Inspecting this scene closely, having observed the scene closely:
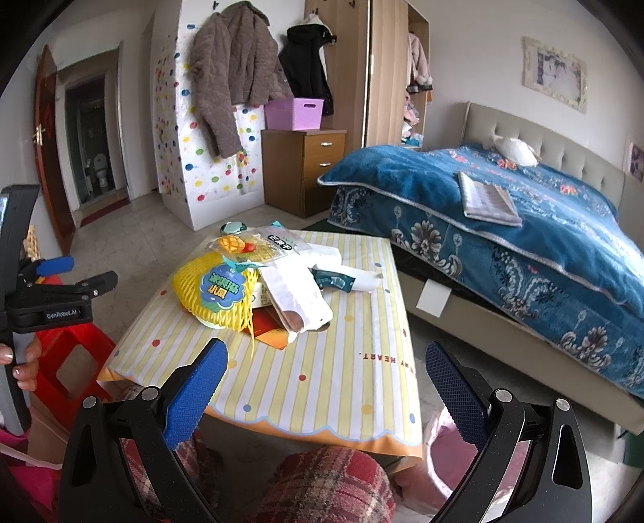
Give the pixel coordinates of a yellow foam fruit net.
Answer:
(213, 297)

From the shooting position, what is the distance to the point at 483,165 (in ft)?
3.90

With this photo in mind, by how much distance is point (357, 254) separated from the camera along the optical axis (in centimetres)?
53.8

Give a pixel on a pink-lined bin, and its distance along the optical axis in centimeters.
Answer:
[446,454], 41.4 centimeters

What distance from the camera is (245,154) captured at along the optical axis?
4.984 feet

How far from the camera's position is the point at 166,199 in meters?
1.77

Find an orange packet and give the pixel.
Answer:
[274, 330]

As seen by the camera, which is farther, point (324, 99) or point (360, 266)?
point (324, 99)

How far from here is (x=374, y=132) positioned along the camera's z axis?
5.081 feet

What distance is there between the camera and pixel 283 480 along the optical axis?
196 mm

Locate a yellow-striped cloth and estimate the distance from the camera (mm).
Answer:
(341, 361), 318 mm

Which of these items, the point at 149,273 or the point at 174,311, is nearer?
the point at 174,311

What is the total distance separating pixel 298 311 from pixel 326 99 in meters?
1.66

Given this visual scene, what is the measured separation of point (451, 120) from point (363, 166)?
7.118 feet

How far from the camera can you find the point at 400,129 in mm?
1790

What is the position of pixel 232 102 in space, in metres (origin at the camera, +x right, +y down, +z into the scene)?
(-0.559, -1.021, 1.153)

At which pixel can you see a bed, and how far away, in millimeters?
(523, 225), 429 millimeters

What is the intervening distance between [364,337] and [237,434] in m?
0.53

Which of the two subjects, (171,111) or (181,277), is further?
(171,111)

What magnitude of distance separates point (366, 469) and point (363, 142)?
1.73 m

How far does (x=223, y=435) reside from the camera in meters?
0.56

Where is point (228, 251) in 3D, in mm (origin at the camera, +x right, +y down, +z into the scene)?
(-122, -28, 295)

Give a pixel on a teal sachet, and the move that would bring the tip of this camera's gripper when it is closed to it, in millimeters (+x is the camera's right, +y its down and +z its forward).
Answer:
(334, 279), offset (15, -26, 294)
